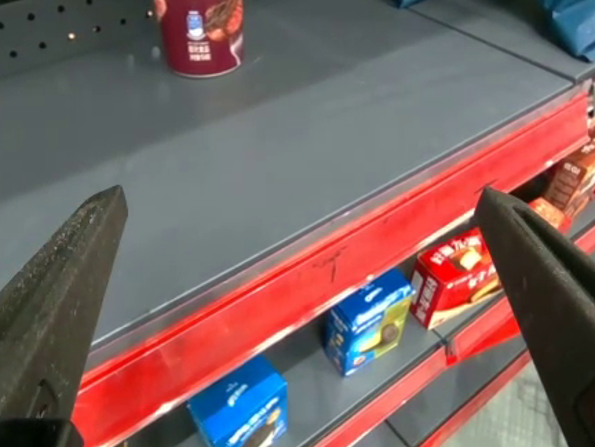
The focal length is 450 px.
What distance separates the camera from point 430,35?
398 mm

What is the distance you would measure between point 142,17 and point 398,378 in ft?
1.706

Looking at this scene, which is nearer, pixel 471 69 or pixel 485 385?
pixel 471 69

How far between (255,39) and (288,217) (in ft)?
0.660

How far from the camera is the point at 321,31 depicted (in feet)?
1.285

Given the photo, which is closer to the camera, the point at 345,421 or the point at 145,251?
the point at 145,251

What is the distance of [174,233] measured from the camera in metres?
0.235

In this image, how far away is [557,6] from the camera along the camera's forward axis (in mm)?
387

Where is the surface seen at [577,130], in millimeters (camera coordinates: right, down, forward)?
(195, -65, 333)

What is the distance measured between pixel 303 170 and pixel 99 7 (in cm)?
22.3

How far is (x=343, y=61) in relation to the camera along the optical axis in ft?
1.181

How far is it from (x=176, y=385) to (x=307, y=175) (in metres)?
0.135

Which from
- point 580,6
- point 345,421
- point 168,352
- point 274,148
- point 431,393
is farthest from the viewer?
point 431,393

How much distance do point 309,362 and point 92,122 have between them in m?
0.432

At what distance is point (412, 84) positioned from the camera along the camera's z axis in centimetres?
34.3

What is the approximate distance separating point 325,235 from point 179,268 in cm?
7.6

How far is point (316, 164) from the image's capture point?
0.908 ft

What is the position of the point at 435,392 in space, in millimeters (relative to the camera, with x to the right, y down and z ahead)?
(256, 315, 864)

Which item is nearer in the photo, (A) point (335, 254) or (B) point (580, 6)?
(A) point (335, 254)

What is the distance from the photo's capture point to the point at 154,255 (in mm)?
224

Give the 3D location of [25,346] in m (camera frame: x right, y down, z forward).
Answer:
(-0.046, 0.021, 0.074)

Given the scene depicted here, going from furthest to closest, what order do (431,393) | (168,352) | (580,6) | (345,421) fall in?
(431,393)
(345,421)
(580,6)
(168,352)

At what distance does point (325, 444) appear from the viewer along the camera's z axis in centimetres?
54.7
